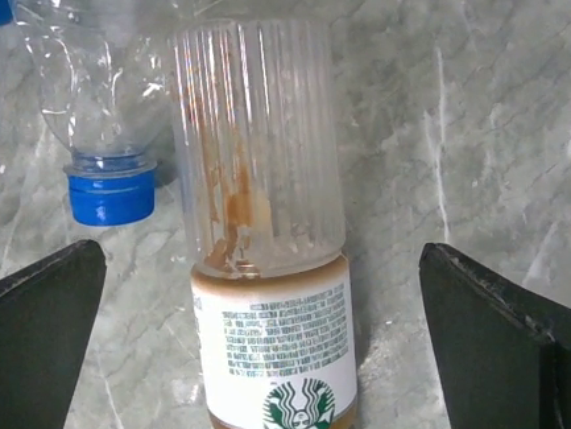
[INFO] point 276,149 range from camera: 16.8 cm.
[INFO] point 182,248 camera distance: 23.3 cm.
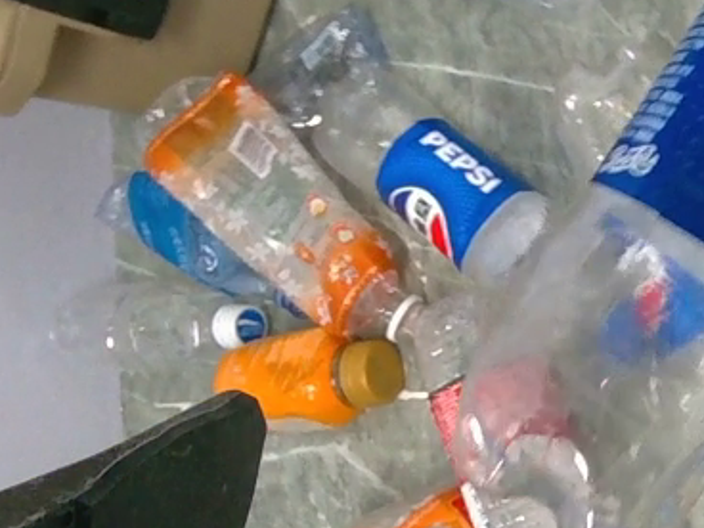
[INFO] point 94,295 range from camera: 71.2 cm.
[INFO] point 289,525 camera distance: 58.2 cm.
